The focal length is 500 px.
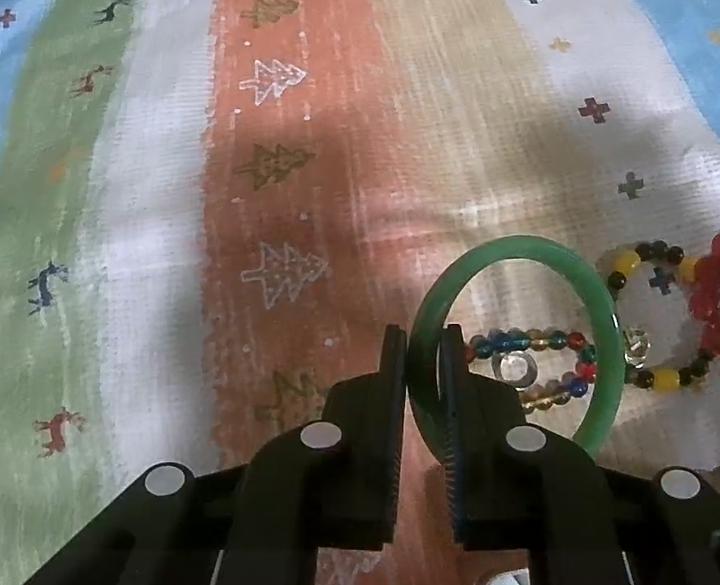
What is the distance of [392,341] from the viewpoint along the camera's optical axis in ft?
0.38

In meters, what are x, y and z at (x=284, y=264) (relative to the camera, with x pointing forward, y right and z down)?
(0.242, -0.037, -0.013)

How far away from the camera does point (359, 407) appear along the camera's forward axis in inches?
3.69

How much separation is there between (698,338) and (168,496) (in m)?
0.24

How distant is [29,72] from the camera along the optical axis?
312 millimetres

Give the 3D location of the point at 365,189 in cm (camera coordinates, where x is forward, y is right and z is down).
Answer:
(25.3, 0.3, -5.3)

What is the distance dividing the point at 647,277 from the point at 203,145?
0.828 feet

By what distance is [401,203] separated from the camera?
24.9 cm

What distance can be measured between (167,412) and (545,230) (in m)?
0.20

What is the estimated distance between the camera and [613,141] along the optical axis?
9.81 inches

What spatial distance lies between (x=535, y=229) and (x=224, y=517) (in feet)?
0.69

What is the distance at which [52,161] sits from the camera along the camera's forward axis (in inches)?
10.87

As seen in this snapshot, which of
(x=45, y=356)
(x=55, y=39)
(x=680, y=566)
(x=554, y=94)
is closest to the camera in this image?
(x=680, y=566)

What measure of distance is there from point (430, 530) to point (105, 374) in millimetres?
170

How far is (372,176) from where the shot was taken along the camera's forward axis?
0.838 ft

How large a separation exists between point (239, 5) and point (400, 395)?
322 mm

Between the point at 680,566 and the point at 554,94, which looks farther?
the point at 554,94

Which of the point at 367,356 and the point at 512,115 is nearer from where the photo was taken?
the point at 367,356

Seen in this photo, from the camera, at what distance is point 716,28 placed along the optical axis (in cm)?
27.5

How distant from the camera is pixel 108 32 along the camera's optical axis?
315mm

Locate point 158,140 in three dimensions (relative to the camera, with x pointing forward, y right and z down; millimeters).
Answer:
(272, -123, -86)

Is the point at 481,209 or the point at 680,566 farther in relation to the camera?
the point at 481,209

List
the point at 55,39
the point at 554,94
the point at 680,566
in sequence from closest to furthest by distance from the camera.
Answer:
1. the point at 680,566
2. the point at 554,94
3. the point at 55,39
